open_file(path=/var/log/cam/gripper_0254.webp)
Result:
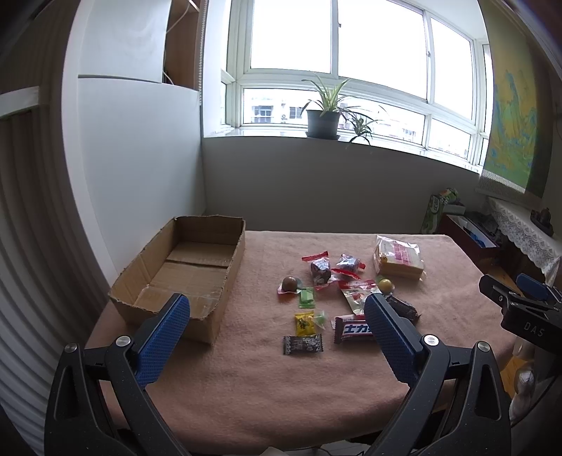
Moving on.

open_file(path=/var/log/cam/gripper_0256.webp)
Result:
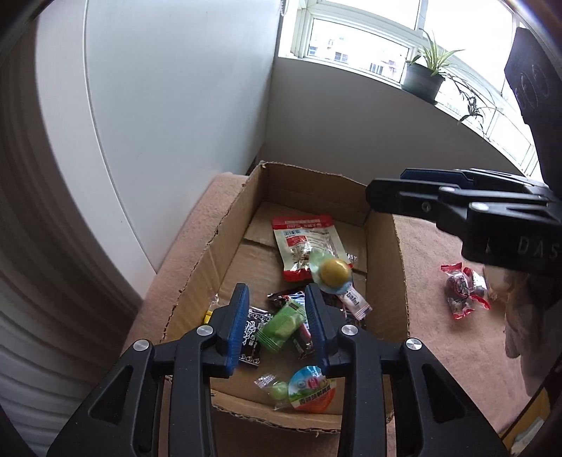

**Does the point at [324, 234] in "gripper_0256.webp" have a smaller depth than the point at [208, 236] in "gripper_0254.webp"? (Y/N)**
Y.

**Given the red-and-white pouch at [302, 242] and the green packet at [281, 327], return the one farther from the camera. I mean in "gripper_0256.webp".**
The red-and-white pouch.

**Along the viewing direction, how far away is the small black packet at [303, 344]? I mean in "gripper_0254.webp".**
9.9 inches.

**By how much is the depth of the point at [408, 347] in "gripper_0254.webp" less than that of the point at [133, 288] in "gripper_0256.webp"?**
3.9 inches.

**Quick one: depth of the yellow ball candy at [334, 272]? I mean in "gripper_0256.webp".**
7.1 inches.

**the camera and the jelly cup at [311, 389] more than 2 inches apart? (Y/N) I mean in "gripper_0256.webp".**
Y.

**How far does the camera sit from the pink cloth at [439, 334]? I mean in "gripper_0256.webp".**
7.3 inches.

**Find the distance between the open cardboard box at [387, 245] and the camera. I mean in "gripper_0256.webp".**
8.2 inches.

